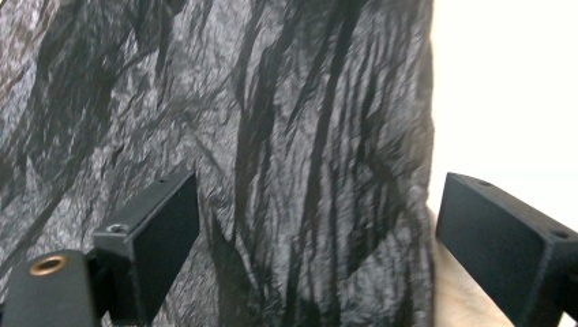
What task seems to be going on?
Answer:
The gripper seems to be about to grasp or handle a crinkled black plastic sheet or bag.
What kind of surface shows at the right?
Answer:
a plain, pale surface
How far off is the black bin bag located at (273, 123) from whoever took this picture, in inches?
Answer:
5.3 in
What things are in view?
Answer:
crinkled black plastic, two dark gripper fingers, a pale surface
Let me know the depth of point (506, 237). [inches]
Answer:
2.8 in
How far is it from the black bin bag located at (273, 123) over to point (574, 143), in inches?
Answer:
4.5 in
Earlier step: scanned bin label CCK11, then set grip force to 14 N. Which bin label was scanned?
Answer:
CCK11
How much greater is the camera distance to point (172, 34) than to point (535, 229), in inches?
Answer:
3.9 in
